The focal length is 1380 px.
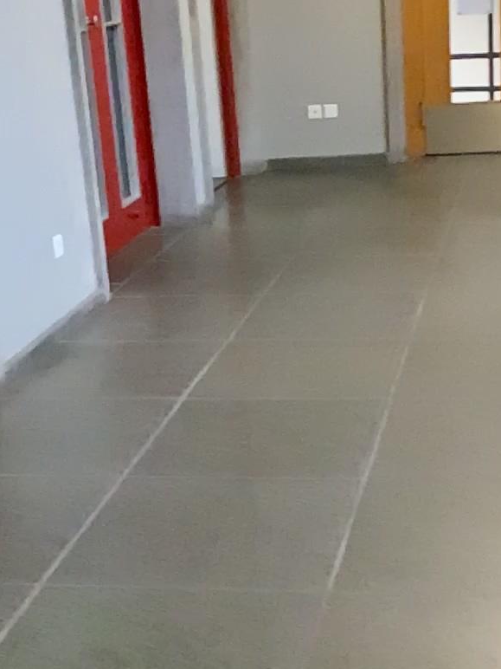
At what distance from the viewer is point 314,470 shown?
12.5ft

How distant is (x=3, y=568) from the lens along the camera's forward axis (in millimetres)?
3338

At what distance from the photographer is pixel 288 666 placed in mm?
2780

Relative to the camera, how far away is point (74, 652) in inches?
114

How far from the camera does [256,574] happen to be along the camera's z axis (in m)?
3.20
